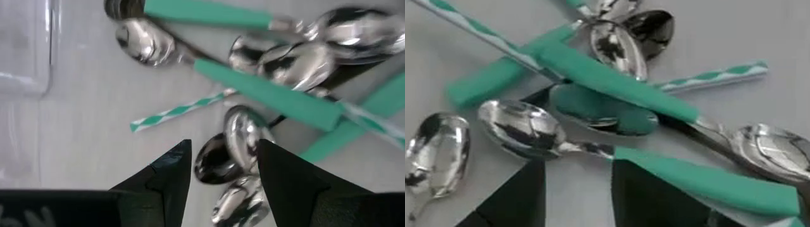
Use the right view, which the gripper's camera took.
more remote of pixel (667,140) and the silver spoon at pixel (527,132):
pixel (667,140)
viewer distance to pixel (599,59):
300 millimeters
d(pixel (479,166), the silver spoon at pixel (527,132)):
35 millimeters
viewer distance to pixel (479,166):
232 millimeters
pixel (608,135) depth from viewpoint:
266 millimeters
